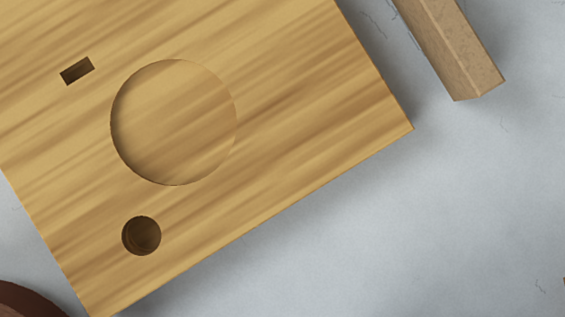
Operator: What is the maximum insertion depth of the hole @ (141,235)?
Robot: 1.5 cm
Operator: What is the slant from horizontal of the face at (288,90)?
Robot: 0 deg
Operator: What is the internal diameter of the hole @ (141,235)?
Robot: 1.2 cm
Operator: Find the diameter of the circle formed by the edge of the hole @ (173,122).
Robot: 3.9 cm
